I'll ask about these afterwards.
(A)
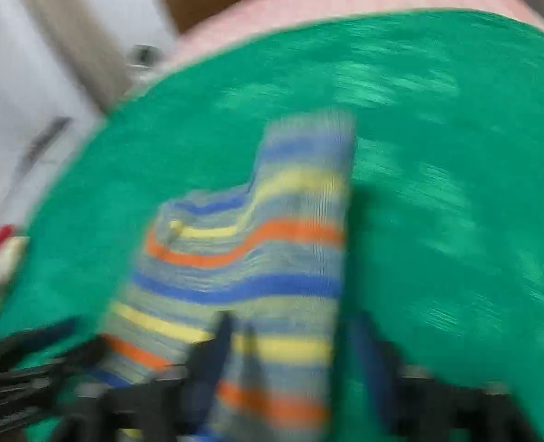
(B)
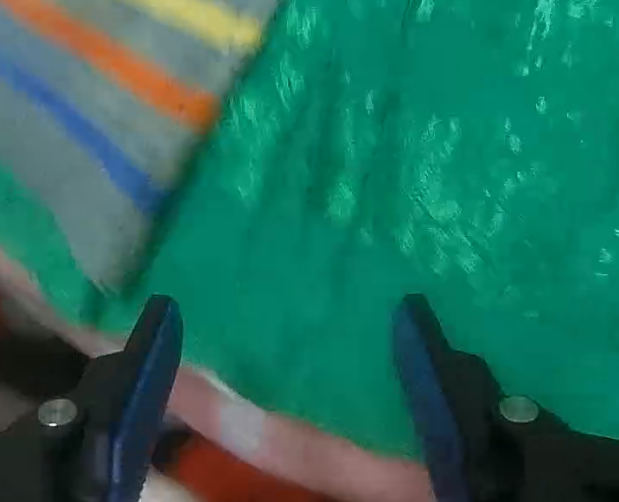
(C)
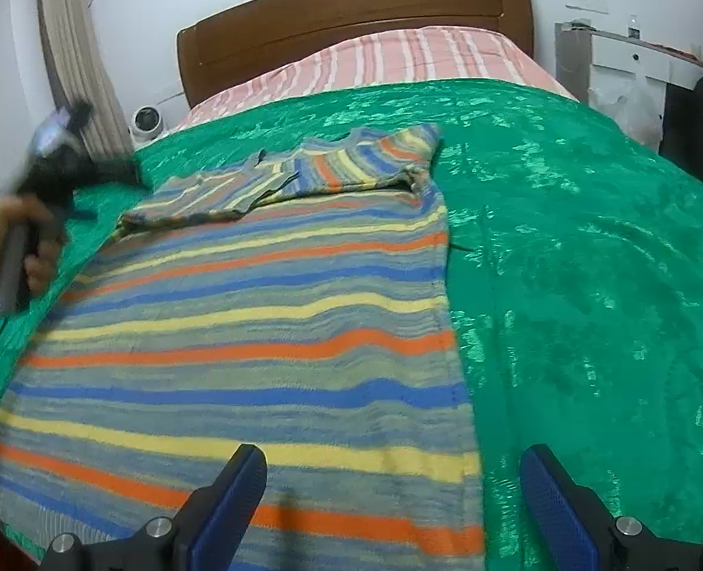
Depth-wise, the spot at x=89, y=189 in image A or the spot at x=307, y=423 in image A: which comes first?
The spot at x=307, y=423 in image A is in front.
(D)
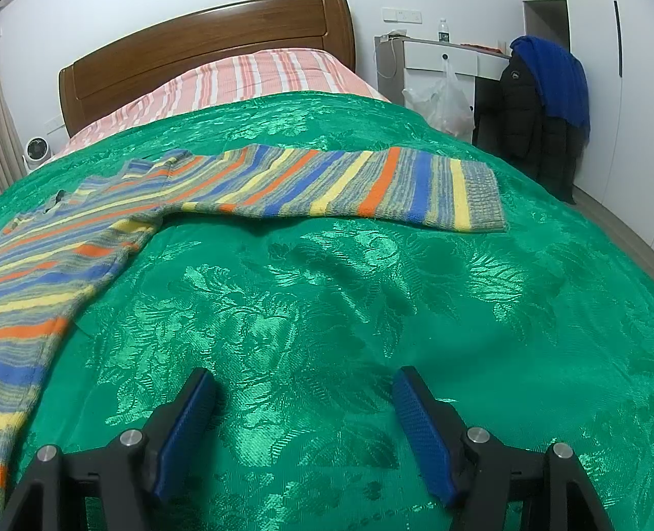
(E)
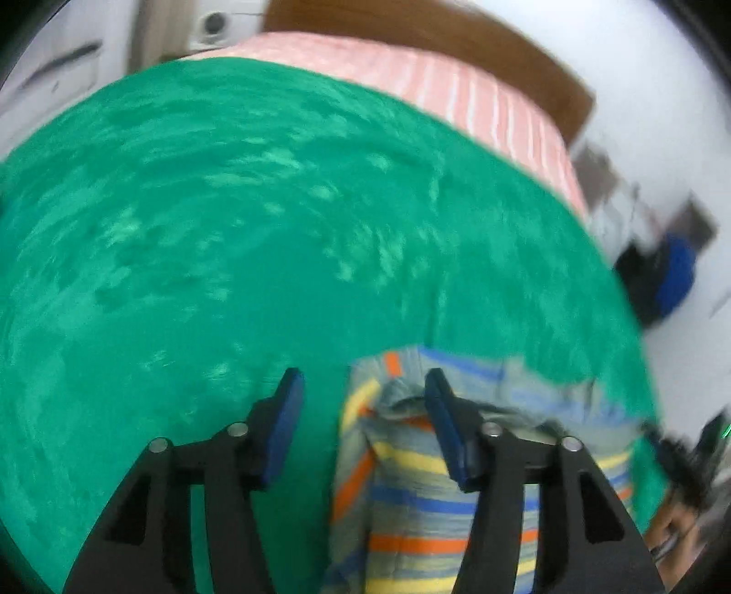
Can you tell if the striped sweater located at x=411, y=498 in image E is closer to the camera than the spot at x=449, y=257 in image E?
Yes.
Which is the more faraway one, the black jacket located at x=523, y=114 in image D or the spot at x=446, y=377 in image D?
Farther: the black jacket located at x=523, y=114 in image D
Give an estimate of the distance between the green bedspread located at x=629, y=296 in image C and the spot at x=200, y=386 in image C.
My estimate is 23.1 centimeters.
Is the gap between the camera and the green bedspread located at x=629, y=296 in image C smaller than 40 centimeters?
Yes.
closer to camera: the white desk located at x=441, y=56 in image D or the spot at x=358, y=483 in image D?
Looks like the spot at x=358, y=483 in image D.
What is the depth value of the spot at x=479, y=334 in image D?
I'd say 10.4 centimeters.
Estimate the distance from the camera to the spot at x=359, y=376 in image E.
The spot at x=359, y=376 in image E sits about 17.3 centimeters away.
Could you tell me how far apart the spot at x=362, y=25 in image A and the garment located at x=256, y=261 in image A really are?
That's roughly 62.0 centimeters.
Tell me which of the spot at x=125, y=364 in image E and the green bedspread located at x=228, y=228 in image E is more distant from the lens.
The green bedspread located at x=228, y=228 in image E lies farther out.
